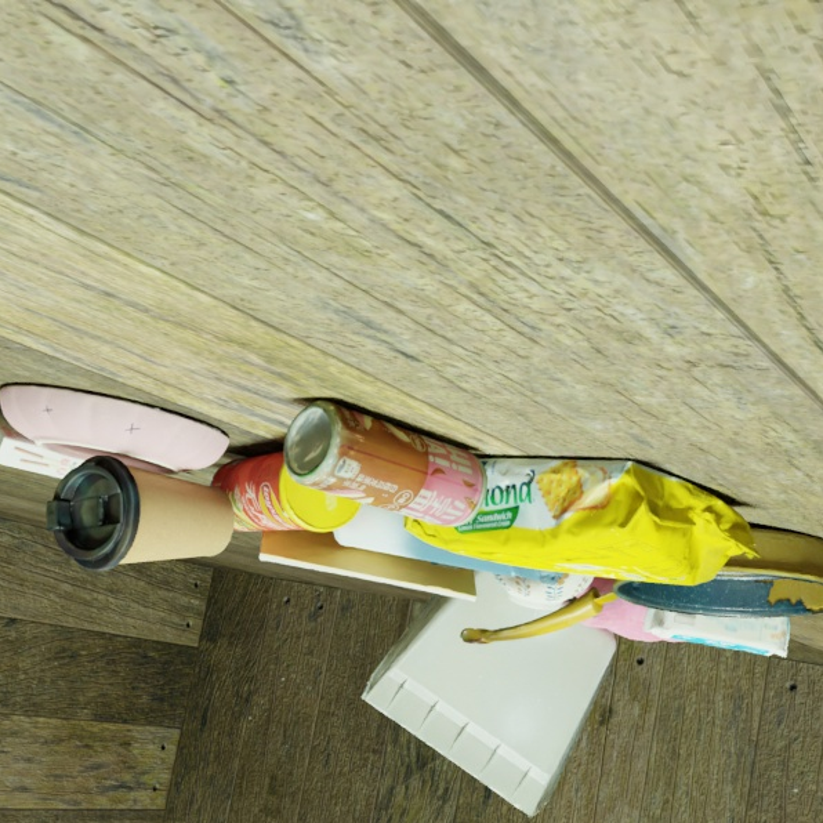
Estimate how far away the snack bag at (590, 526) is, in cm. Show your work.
Opposite edges: (409, 517), (756, 555)
Real size parallel to the image plane ≈ 26.1 cm
Size in pixels = √((756 − 409)² + (555 − 517)²) = 349 px
Focal length ≈ 1270 px
Distance = focal length × real size ÷ size in pixels = 1270 × 26.1 ÷ 349 = 95.0 cm
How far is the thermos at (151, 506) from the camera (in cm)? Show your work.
Opposite edges: (47, 524), (229, 501)
Real size parallel to the image plane ≈ 15.2 cm
Size in pixels = √((229 − 47)² + (524 − 501)²) = 183 px
Distance = focal length × real size ÷ size in pixels = 1270 × 15.2 ÷ 183 = 105.5 cm
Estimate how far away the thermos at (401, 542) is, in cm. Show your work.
Opposite edges: (335, 530), (558, 572)
Real size parallel to the image plane ≈ 20.4 cm
Size in pixels = √((558 − 335)² + (572 − 530)²) = 227 px
Distance = focal length × real size ÷ size in pixels = 1270 × 20.4 ÷ 227 = 114.1 cm
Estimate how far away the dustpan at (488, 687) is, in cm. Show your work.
Opposite edges: (403, 634), (577, 740)
Real size parallel to the image plane ≈ 22.2 cm
Size in pixels = √((577 − 403)² + (740 − 634)²) = 204 px
Distance = focal length × real size ÷ size in pixels = 1270 × 22.2 ÷ 204 = 138.2 cm
